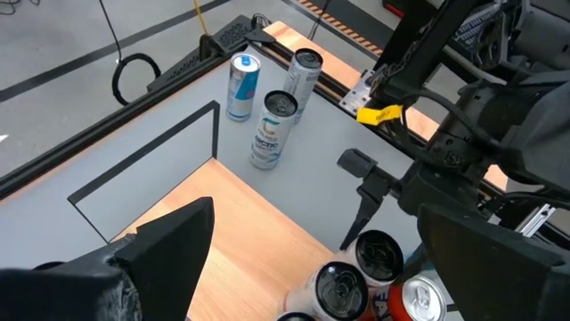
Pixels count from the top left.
<question>gripper left or right of the red can at (408,301)?</question>
<answer>Left.</answer>
<question>From the red can at (408,301), in which camera directions and by how much does the silver-grey can at (305,67) lie? Left/right, up/down, forward/back please. (Unit: cm)</question>
<answer>Left by 9.9 centimetres / up by 32.2 centimetres / forward by 20.0 centimetres.</answer>
